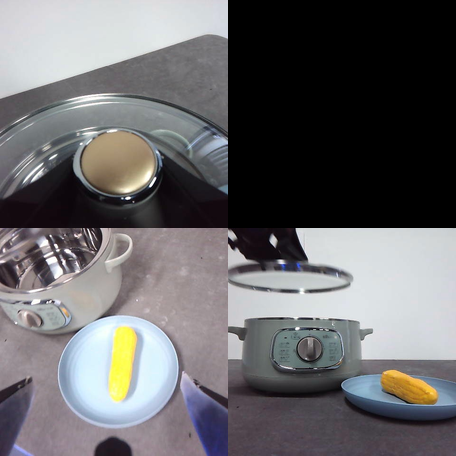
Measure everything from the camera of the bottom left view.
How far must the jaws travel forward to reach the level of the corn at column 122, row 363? Roughly 0.187 metres.
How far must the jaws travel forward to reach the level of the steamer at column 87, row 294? Roughly 0.243 metres.
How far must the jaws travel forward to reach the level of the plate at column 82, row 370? Roughly 0.222 metres.
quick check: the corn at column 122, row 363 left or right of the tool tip The corn at column 122, row 363? right.
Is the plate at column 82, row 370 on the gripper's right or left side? I'd say left.
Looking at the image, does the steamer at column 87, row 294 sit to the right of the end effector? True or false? false
